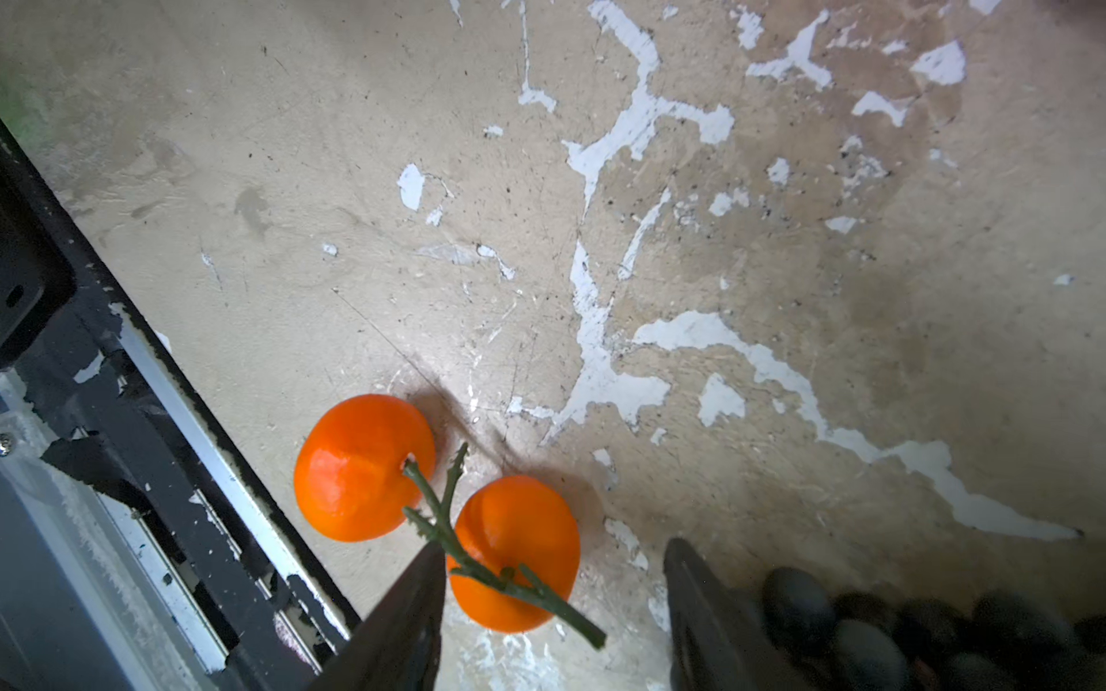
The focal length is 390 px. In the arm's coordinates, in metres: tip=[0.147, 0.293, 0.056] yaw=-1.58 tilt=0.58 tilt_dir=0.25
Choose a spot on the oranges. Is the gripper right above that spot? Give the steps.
Oranges: pixel (515, 554)
Spot straight below the gripper: (562, 525)
Gap right in the picture ≈ -0.013 m
Gap up in the picture ≈ -0.005 m
Picture right, in the arm's axes = (cos(yaw), sin(yaw)) = (cos(-1.58), sin(-1.58)) = (-0.009, -1.000)
Picture up, in the arm's axes = (-sin(yaw), cos(yaw)) = (1.000, -0.009)
Move = gap right × picture right + gap up × picture up = -0.013 × (-0.009, -1.000) + (-0.005) × (1.000, -0.009) = (-0.005, 0.013) m
Target = tip + move = (0.147, 0.293) + (-0.005, 0.013) = (0.142, 0.306) m
Distance to move = √((-0.005)² + 0.013²) = 0.014 m
Lined up (within 0.02 m)? 0.014 < 0.02, so yes
